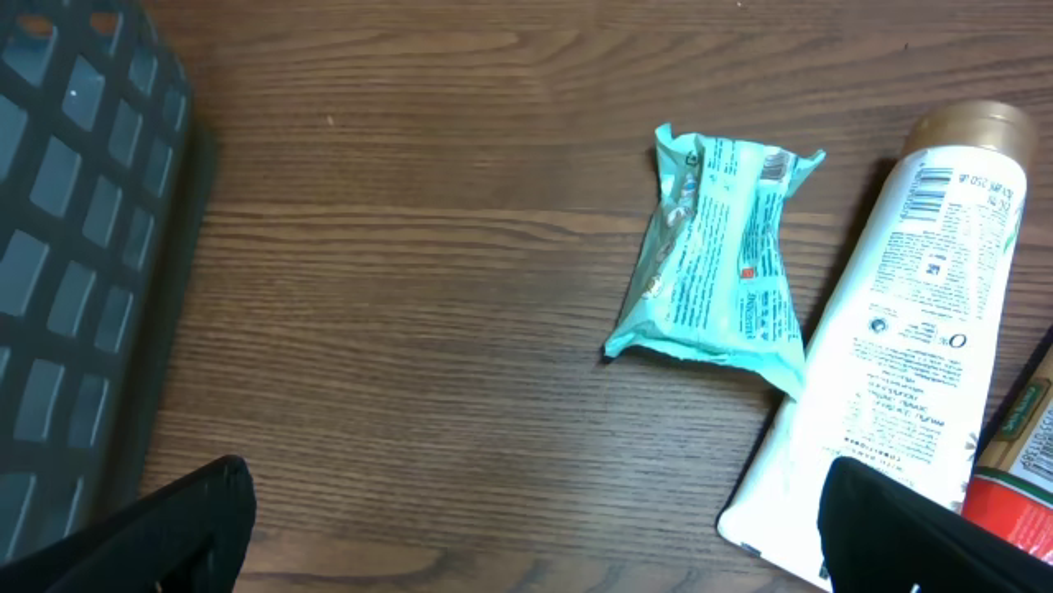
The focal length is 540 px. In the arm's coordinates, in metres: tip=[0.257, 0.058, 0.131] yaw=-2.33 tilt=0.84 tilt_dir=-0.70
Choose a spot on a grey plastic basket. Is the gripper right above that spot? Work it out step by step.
Grey plastic basket: pixel (74, 282)
Where the gripper would land: (547, 502)
Error right in the picture ≈ -0.166 m
Error up in the picture ≈ 0.070 m
Picture right, in the arm's axes = (cos(yaw), sin(yaw)) = (cos(-2.33), sin(-2.33)) = (-0.688, -0.725)
Picture up, in the arm's axes = (-sin(yaw), cos(yaw)) = (0.725, -0.688)
Move = error right × picture right + error up × picture up = -0.166 × (-0.688, -0.725) + 0.070 × (0.725, -0.688) = (0.165, 0.072) m
Goal = tip + move = (0.257, 0.058) + (0.165, 0.072) = (0.422, 0.130) m
Length of the move = √(0.165² + 0.072²) = 0.180 m
Lined up (within 0.02 m)? 0.180 ≥ 0.02, so no
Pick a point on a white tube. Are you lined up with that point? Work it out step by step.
White tube: pixel (897, 336)
Where the gripper would land: (547, 502)
Error right in the picture ≈ 0.140 m
Error up in the picture ≈ 0.061 m
Picture right, in the arm's axes = (cos(yaw), sin(yaw)) = (cos(-2.33), sin(-2.33)) = (-0.688, -0.725)
Picture up, in the arm's axes = (-sin(yaw), cos(yaw)) = (0.725, -0.688)
Move = error right × picture right + error up × picture up = 0.140 × (-0.688, -0.725) + 0.061 × (0.725, -0.688) = (-0.052, -0.143) m
Goal = tip + move = (0.257, 0.058) + (-0.052, -0.143) = (0.205, -0.085) m
Length of the move = √((-0.052)² + (-0.143)²) = 0.152 m
Lined up (within 0.02 m)? 0.152 ≥ 0.02, so no
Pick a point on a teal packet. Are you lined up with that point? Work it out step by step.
Teal packet: pixel (721, 256)
Where the gripper would land: (547, 502)
Error right in the picture ≈ 0.075 m
Error up in the picture ≈ 0.098 m
Picture right, in the arm's axes = (cos(yaw), sin(yaw)) = (cos(-2.33), sin(-2.33)) = (-0.688, -0.725)
Picture up, in the arm's axes = (-sin(yaw), cos(yaw)) = (0.725, -0.688)
Move = error right × picture right + error up × picture up = 0.075 × (-0.688, -0.725) + 0.098 × (0.725, -0.688) = (0.019, -0.122) m
Goal = tip + move = (0.257, 0.058) + (0.019, -0.122) = (0.276, -0.064) m
Length of the move = √(0.019² + (-0.122)²) = 0.123 m
Lined up (within 0.02 m)? 0.123 ≥ 0.02, so no
